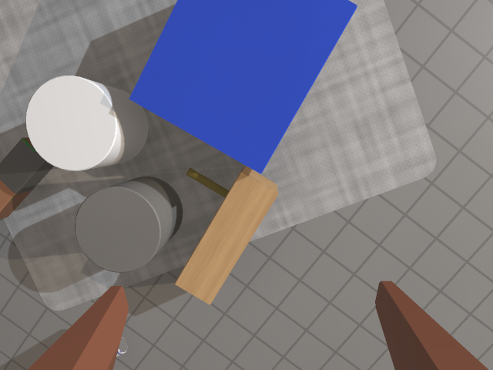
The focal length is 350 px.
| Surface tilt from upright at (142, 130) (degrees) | 0 |
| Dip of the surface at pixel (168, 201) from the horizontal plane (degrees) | 90 |
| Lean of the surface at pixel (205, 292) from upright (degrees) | 90 |
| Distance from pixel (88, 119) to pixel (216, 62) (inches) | 2.6 |
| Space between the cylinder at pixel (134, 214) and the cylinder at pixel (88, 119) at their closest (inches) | 0.4 |
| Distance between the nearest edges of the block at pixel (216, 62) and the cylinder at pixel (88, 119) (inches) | 0.4 |
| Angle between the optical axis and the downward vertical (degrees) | 9 |
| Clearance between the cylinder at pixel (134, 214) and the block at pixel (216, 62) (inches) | 1.5 |
